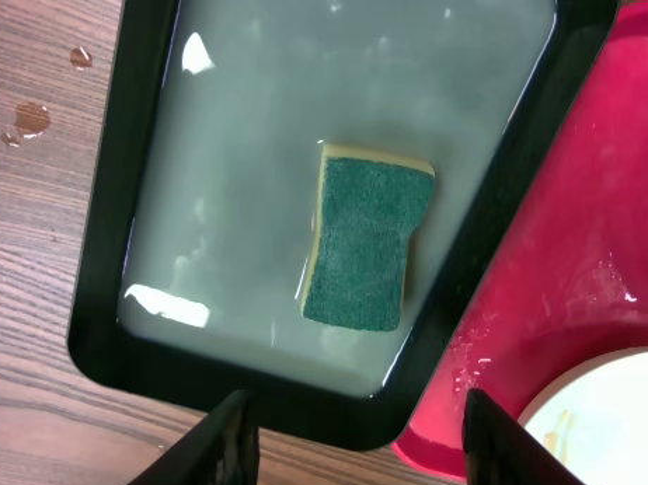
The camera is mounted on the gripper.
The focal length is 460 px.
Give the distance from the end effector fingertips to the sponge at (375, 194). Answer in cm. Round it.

About 14 cm.

